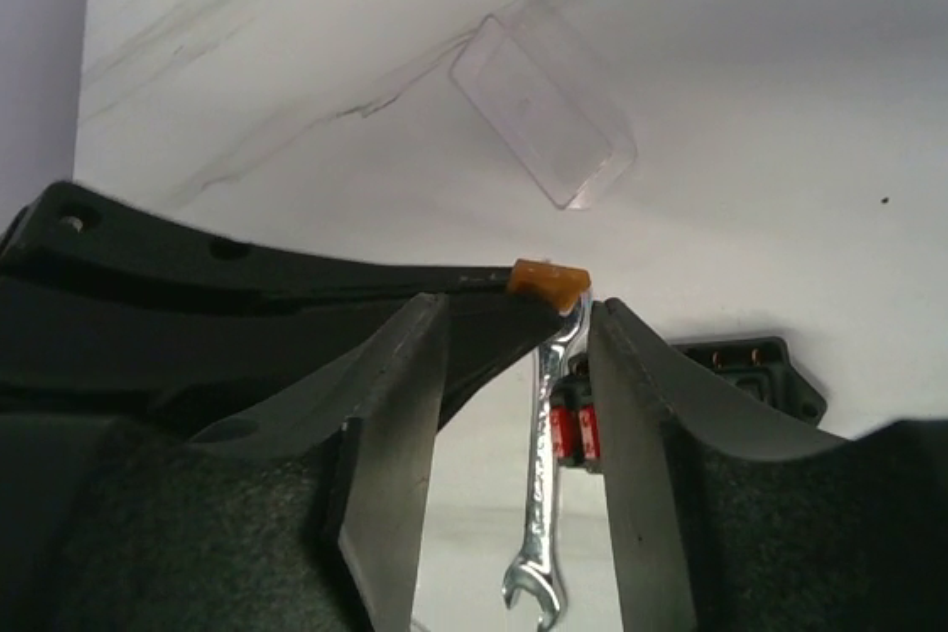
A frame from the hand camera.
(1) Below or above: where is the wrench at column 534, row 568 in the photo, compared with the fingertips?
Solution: Below.
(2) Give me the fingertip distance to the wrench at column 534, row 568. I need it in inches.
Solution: 9 inches.
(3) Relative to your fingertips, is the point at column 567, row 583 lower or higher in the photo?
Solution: Lower.
